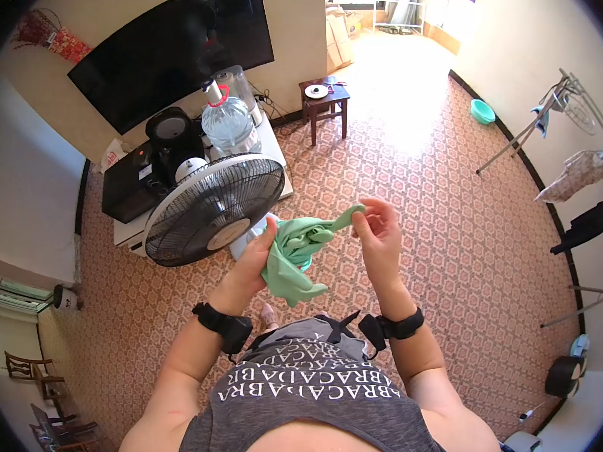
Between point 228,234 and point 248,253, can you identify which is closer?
point 248,253

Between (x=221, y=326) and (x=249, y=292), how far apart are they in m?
0.08

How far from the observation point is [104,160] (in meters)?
1.15

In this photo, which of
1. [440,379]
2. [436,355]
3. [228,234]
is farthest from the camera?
[228,234]

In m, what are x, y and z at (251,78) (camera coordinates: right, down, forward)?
(-0.342, -1.003, 1.317)

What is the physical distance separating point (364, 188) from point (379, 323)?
4.361ft

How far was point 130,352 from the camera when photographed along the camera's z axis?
1.40 meters

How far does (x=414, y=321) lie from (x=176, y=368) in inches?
15.88

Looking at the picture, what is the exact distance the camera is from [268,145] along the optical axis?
130.2cm

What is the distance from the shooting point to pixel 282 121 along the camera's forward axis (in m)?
1.81

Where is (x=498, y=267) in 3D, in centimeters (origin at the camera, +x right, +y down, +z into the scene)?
(149.4, 30.4, 126.9)

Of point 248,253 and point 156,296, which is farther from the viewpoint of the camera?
point 156,296

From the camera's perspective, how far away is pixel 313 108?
1.47 metres

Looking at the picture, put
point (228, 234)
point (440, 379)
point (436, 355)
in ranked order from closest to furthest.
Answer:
point (440, 379)
point (436, 355)
point (228, 234)

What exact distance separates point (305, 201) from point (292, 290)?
125.7 centimetres

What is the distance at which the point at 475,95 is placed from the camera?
189.3 centimetres

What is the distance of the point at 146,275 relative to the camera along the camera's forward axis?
1.59 metres

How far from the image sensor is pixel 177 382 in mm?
252

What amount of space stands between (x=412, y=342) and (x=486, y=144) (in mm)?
2317

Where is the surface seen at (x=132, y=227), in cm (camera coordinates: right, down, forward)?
(-109.5, 0.5, 121.3)

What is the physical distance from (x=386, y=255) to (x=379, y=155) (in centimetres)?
151.9

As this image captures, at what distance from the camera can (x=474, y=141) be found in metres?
1.66

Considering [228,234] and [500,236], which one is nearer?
[228,234]
